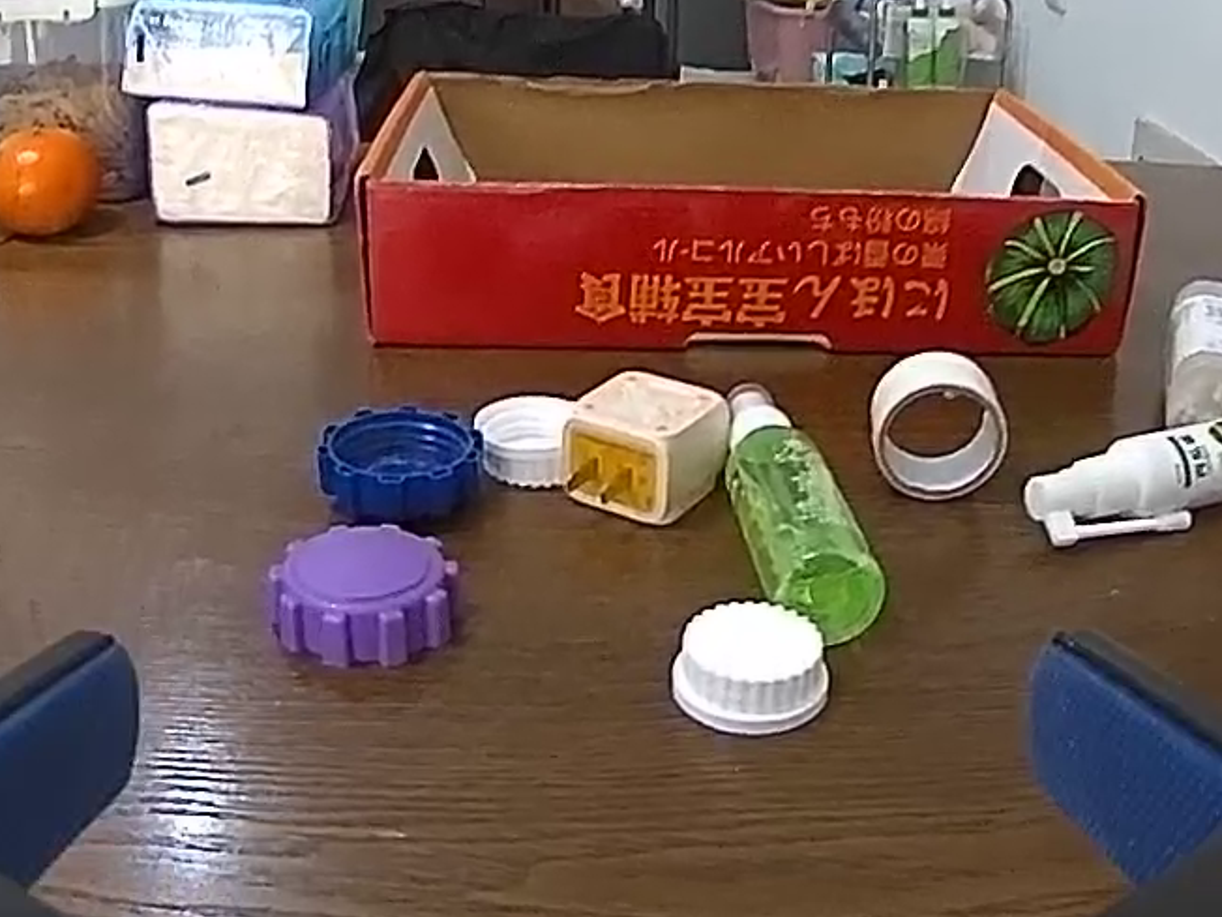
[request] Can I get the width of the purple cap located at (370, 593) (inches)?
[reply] Approximately 2 in
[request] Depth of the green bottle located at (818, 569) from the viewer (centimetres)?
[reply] Approximately 37 cm
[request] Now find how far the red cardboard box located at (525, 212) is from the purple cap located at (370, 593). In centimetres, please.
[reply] Approximately 22 cm
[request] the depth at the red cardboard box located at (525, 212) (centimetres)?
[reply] Approximately 55 cm
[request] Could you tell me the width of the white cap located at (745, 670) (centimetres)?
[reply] Approximately 4 cm
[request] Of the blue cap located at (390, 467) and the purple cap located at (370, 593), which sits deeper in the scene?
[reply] The blue cap
